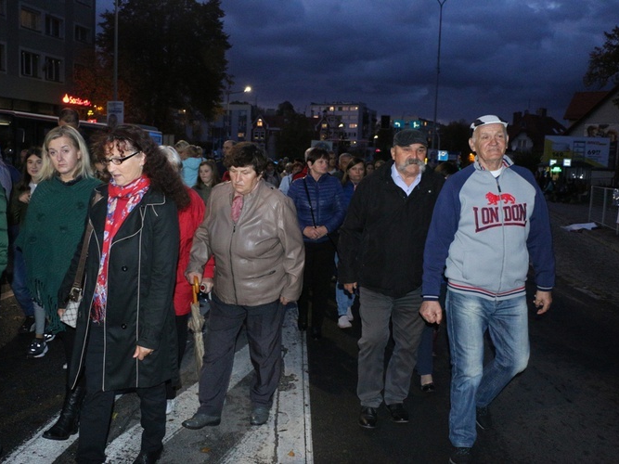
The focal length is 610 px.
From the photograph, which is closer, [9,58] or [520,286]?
[520,286]

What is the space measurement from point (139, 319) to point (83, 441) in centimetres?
76

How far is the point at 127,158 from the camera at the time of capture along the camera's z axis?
11.5 feet

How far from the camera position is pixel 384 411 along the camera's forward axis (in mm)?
5027

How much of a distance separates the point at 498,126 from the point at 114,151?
2485mm

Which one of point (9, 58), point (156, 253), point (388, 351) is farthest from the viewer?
point (9, 58)

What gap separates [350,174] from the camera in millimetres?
8836

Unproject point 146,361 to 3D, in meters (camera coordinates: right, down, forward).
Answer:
(-0.94, 0.74, 3.51)

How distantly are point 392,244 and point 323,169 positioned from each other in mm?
2582

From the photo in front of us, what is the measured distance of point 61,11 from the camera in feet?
124

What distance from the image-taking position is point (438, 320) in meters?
4.19

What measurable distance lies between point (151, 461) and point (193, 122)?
149 feet

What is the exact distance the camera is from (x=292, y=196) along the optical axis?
7.24 metres

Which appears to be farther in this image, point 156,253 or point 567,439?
point 567,439

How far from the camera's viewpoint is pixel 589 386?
577cm

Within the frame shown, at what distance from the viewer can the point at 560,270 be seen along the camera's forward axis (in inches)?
514

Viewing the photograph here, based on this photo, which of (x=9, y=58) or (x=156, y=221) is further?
(x=9, y=58)

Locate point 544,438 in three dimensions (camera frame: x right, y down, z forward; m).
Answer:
(1.73, 1.52, 4.57)

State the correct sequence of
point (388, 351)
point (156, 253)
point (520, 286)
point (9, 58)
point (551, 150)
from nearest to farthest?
1. point (156, 253)
2. point (520, 286)
3. point (388, 351)
4. point (9, 58)
5. point (551, 150)

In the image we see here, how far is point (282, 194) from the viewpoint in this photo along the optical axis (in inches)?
182

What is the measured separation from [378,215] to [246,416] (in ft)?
6.08

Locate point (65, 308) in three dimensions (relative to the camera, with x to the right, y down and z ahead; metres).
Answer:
(-1.53, 0.48, 3.82)

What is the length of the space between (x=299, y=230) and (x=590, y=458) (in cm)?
256
